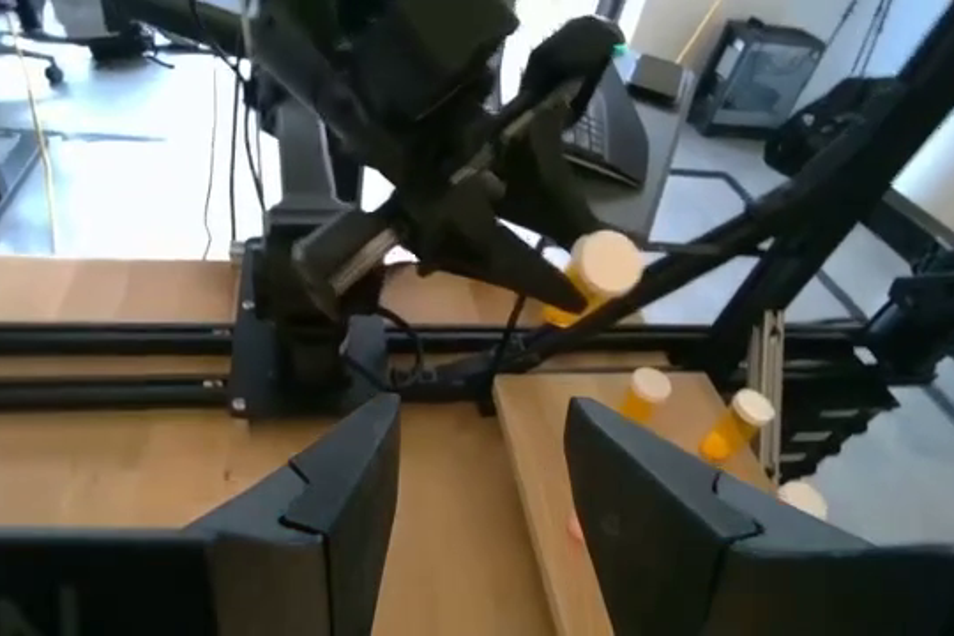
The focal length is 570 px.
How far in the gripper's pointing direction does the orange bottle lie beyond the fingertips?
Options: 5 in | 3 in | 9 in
5 in
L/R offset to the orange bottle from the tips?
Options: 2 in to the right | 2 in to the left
2 in to the right
